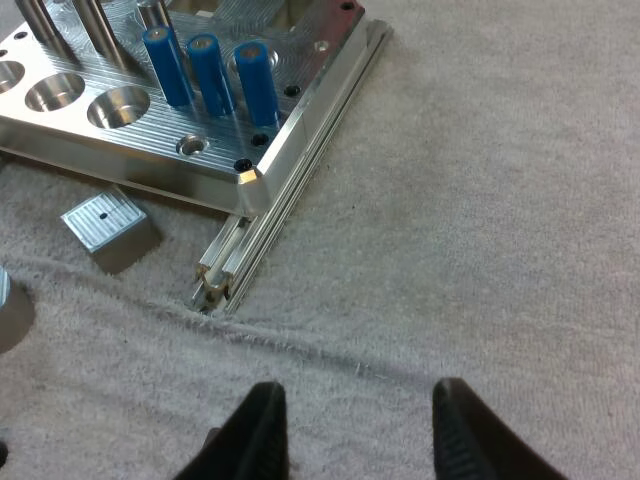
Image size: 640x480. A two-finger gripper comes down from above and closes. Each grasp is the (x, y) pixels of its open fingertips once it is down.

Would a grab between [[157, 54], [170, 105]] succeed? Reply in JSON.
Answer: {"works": true}

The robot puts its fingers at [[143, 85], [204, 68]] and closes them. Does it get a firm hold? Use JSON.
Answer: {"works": true}

